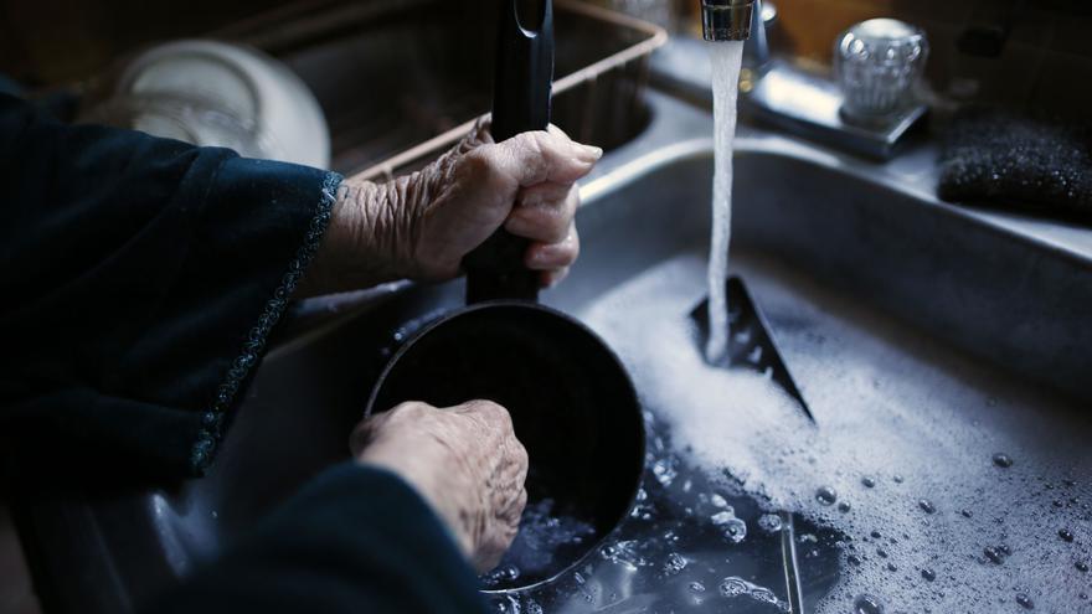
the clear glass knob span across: 4.8 cm
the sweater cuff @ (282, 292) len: 13.5 cm
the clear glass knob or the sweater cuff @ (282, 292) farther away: the clear glass knob
